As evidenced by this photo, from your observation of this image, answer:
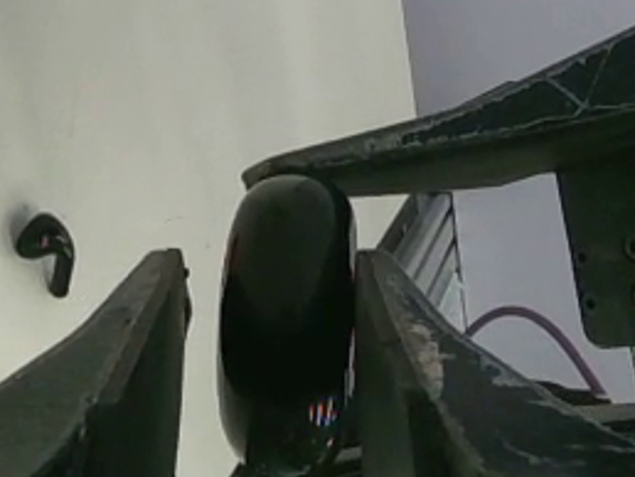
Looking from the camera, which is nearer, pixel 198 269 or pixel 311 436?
pixel 311 436

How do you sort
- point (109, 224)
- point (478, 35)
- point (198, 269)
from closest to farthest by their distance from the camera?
point (109, 224)
point (198, 269)
point (478, 35)

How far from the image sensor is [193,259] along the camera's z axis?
1.363ft

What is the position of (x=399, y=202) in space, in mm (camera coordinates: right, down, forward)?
(60, -27, 712)

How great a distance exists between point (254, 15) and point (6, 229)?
215 millimetres

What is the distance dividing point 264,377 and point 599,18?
26.15 inches

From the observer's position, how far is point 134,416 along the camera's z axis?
0.09m

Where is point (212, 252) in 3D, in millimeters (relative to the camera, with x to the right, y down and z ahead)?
(-47, 6, 434)

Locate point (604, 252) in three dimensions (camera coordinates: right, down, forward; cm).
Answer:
(5.9, 0.2, 20.3)

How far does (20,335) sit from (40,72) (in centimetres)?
8.6

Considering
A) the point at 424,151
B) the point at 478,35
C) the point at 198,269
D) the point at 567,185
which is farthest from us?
the point at 478,35

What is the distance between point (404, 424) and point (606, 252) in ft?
0.42

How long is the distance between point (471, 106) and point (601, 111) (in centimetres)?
2.1

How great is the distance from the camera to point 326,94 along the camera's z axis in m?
0.57

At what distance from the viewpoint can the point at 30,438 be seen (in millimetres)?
79

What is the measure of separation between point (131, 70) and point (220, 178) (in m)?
0.09

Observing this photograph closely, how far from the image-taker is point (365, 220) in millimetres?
635

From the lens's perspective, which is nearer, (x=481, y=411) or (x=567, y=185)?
(x=481, y=411)

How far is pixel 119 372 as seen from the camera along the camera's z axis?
0.310 ft

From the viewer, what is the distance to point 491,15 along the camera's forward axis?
30.32 inches

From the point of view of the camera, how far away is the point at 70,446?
0.08 m

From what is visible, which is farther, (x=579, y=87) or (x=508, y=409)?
(x=579, y=87)

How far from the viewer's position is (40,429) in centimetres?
8.2
